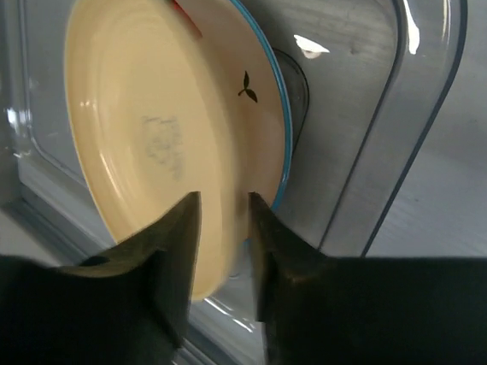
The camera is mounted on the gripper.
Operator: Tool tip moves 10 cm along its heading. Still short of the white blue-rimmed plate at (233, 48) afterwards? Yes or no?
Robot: No
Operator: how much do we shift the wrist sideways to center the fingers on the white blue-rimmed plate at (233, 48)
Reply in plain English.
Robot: In the left-right direction, the white blue-rimmed plate at (233, 48) is displaced from the claw by 0.4 cm to the right.
